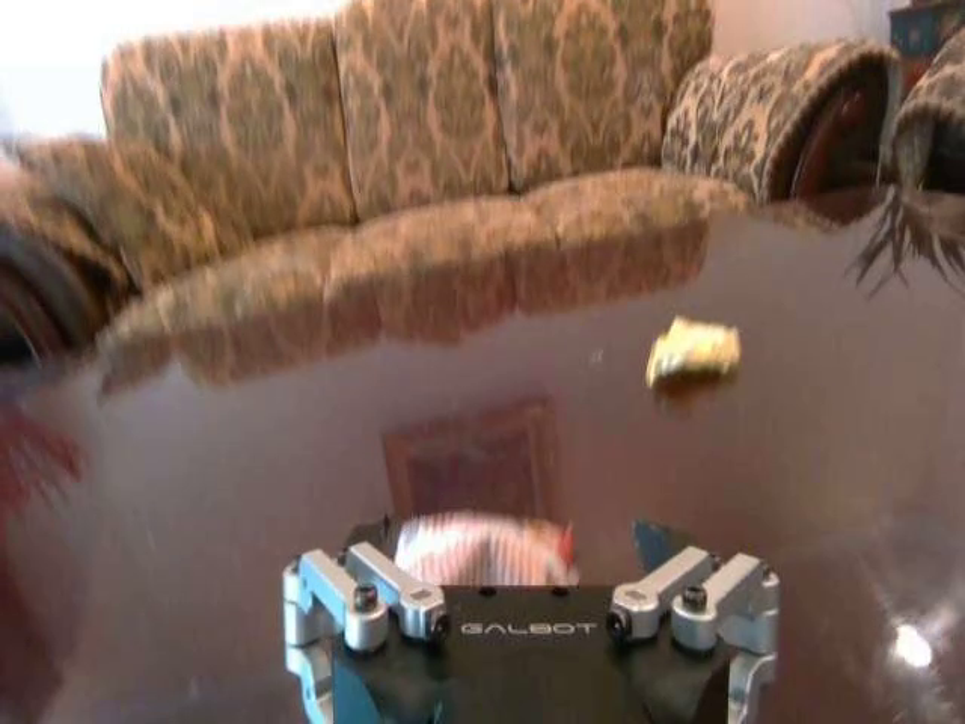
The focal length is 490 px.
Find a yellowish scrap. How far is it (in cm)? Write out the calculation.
Pixel: (698, 347)
Opposite edges: (650, 354), (738, 338)
Apparent size = √((738 − 650)² + (354 − 338)²) = 89 px
Actual size ≈ 7.6 cm
Depth = focal length × actual size / apparent size = 490 × 7.6 / 89 = 41.8 cm
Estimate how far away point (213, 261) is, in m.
1.35
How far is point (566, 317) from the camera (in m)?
0.56
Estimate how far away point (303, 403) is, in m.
0.48
